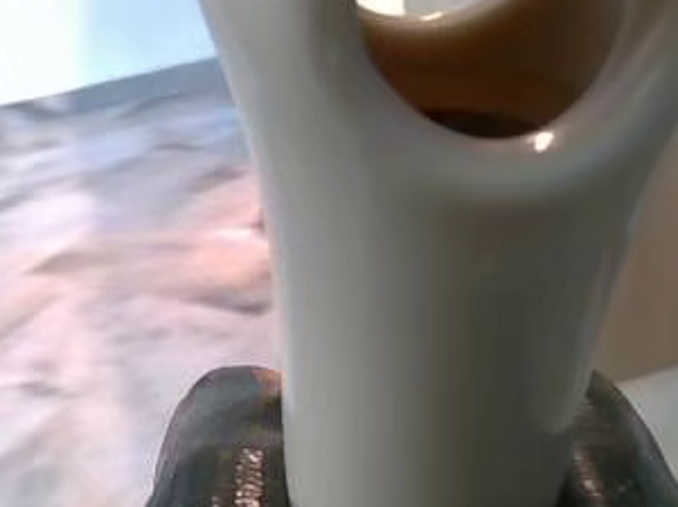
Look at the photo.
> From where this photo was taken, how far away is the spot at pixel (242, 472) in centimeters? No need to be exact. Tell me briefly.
Roughly 7 cm.
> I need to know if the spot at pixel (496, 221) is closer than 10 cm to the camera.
Yes.
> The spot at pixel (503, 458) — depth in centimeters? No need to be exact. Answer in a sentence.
That's 6 cm.
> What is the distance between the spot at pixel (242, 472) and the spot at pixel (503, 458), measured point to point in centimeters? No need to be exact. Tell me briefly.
Straight line: 2 cm.
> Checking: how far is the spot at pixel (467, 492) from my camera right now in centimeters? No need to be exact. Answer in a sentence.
I'd estimate 6 cm.
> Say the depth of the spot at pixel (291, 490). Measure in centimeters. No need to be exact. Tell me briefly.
About 7 cm from the camera.
